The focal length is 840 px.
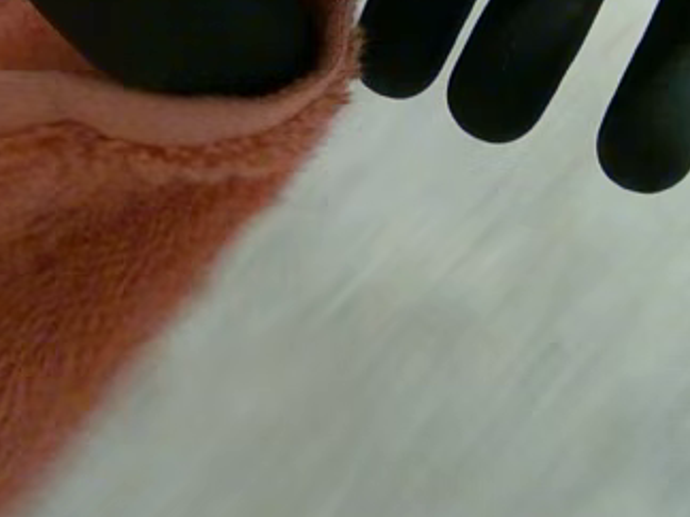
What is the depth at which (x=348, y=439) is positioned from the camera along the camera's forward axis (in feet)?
1.823

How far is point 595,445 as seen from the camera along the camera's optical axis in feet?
1.882

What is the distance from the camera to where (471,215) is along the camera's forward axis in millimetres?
595

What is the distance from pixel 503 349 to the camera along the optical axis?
57.9cm

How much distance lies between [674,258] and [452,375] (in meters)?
0.189

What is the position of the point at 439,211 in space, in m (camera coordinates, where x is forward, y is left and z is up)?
(0.593, -0.067, 0.034)

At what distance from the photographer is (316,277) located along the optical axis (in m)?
0.573

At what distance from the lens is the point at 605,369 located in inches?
23.02

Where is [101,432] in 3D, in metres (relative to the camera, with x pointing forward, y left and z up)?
(0.539, 0.150, -0.106)

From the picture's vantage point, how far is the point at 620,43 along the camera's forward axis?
0.642m

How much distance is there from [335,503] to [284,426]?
0.057 meters

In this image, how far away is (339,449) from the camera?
1.818 feet

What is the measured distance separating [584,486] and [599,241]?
16.9cm

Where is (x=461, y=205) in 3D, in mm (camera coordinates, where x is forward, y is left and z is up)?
(595, -83, 38)

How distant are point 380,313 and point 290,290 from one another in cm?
6.2

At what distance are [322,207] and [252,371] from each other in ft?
0.391

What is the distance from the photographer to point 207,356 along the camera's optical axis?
55.6cm
